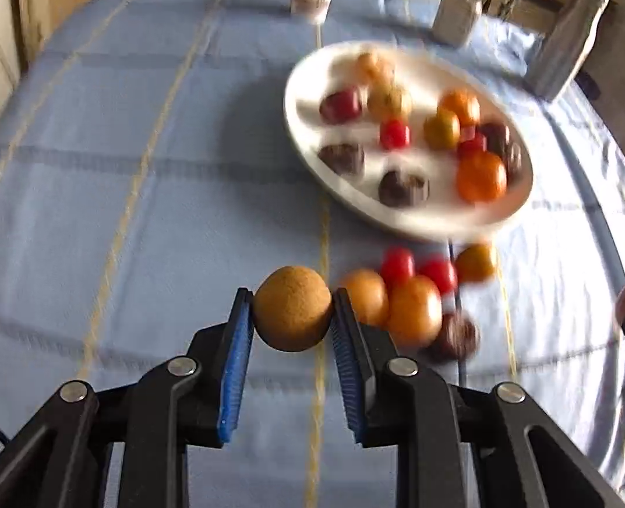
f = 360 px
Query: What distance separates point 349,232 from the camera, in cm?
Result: I'd estimate 27.8 centimetres.
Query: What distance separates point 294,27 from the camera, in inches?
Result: Estimated at 16.4 inches.
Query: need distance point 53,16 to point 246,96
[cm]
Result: Roughly 123.6 centimetres.
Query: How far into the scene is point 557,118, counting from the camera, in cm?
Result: It's about 42.2 centimetres away.
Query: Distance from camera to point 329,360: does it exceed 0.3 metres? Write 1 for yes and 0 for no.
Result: 0
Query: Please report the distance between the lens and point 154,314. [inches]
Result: It's roughly 8.9 inches from the lens.
